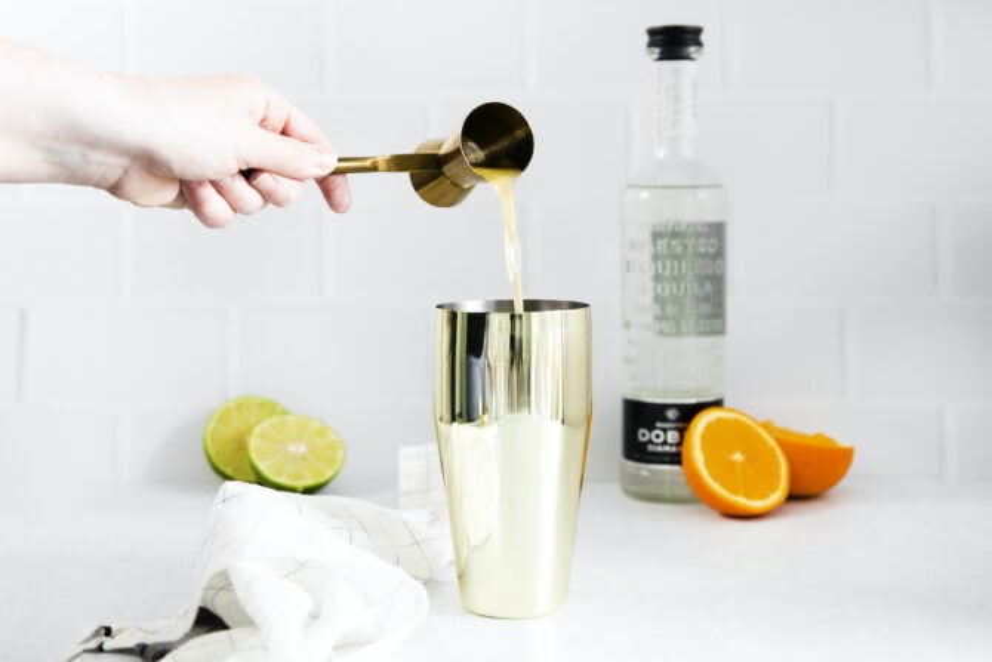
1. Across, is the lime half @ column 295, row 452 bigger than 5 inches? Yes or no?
no
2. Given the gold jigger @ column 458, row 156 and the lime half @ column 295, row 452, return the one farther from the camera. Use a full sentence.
Between the gold jigger @ column 458, row 156 and the lime half @ column 295, row 452, the greater distance from the camera belongs to the lime half.
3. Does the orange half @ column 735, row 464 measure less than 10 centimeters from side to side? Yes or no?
yes
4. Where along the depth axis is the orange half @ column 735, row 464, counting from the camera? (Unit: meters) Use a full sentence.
The estimated depth of the orange half @ column 735, row 464 from the camera is 1.094 meters.
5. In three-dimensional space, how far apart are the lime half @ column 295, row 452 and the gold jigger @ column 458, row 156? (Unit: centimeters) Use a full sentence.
The real-world distance between the lime half @ column 295, row 452 and the gold jigger @ column 458, row 156 is approximately 27.3 centimeters.
